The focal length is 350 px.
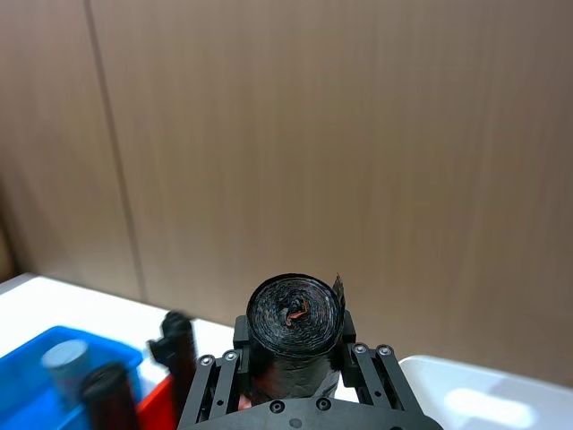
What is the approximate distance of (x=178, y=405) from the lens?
396mm

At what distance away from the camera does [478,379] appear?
0.36 metres

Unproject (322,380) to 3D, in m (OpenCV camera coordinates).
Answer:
(0.015, 0.064, 0.137)

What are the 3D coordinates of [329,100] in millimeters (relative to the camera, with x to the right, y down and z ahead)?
(55, -140, 429)

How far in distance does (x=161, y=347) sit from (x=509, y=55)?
463 mm

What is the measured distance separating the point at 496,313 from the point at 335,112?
318mm

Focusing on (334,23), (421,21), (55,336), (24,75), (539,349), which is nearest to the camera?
(421,21)

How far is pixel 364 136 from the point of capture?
1.397 ft

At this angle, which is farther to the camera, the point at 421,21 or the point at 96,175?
the point at 96,175

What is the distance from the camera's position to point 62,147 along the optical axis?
25.30 inches

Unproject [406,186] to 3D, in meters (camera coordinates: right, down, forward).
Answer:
(0.147, -0.035, 0.425)

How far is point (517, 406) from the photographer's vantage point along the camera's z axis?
35.8 centimetres

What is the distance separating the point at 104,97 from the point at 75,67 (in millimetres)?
68

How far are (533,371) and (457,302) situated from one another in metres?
0.12

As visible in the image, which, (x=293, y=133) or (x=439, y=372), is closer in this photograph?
(x=439, y=372)

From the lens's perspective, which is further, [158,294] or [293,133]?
[158,294]

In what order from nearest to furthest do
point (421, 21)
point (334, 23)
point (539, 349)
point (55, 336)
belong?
point (421, 21), point (334, 23), point (539, 349), point (55, 336)

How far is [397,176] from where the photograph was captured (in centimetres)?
42.5

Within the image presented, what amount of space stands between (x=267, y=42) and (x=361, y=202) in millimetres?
232

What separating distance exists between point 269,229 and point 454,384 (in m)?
0.30

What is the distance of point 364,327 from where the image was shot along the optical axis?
515 millimetres

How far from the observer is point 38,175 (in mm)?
693

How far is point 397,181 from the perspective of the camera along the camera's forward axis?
42.7cm
